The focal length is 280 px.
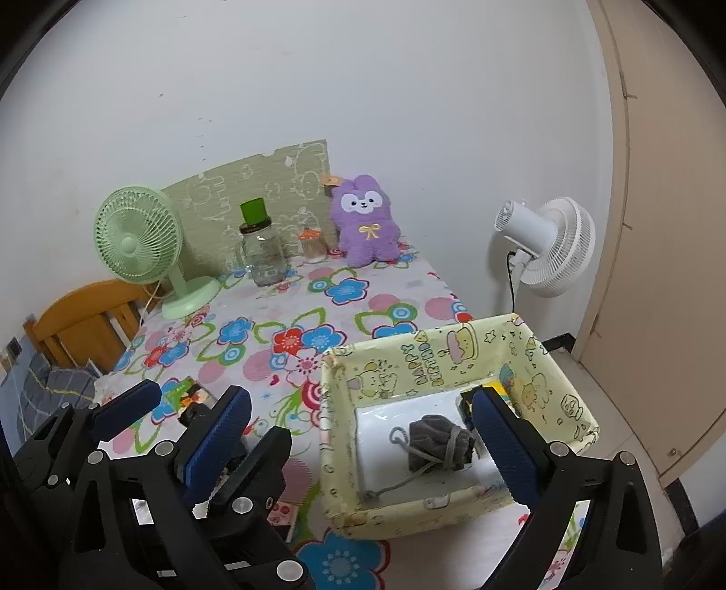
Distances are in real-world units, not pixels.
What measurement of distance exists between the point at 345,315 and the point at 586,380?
1284 millimetres

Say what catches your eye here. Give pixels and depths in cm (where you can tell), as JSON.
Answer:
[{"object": "white floor fan", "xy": [550, 244], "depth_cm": 58.5}, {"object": "yellow cartoon-print box", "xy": [448, 349], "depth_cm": 26.0}, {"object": "grey drawstring pouch", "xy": [438, 441], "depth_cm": 22.0}, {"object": "wooden chair", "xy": [85, 317]}]

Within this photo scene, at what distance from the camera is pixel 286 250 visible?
2.338 ft

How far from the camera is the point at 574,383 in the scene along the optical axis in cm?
101.0

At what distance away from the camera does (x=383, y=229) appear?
1.917 feet

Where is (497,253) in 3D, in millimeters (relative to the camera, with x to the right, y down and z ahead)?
(442, -188, 816)

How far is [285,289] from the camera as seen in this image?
1.879 feet

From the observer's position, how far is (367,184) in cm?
61.3

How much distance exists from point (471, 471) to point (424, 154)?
0.689m

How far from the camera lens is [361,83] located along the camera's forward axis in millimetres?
501

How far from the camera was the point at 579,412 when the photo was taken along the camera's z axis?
0.151 metres

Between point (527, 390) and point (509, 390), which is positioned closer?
point (527, 390)

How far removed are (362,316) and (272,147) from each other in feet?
1.526

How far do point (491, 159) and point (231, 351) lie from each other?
796 mm

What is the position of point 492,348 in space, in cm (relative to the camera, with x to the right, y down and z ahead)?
(13.6, 3.9, 26.6)

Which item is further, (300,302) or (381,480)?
(300,302)

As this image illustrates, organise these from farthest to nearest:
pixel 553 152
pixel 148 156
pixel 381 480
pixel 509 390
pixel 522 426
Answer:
pixel 553 152 → pixel 148 156 → pixel 509 390 → pixel 381 480 → pixel 522 426

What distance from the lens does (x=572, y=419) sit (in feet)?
0.515
